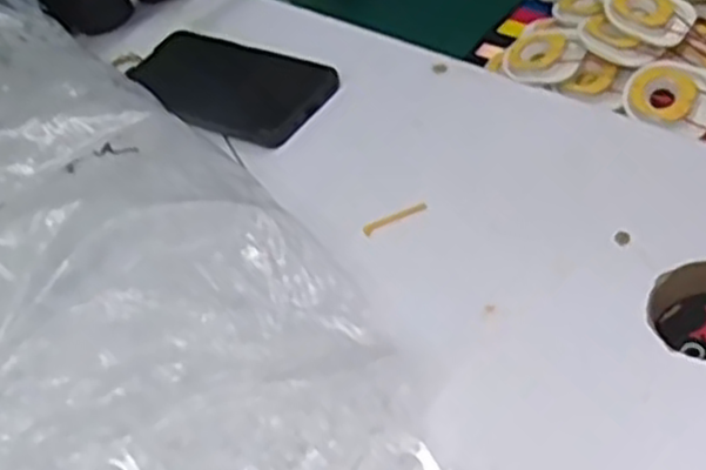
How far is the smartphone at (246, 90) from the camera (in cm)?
61.1
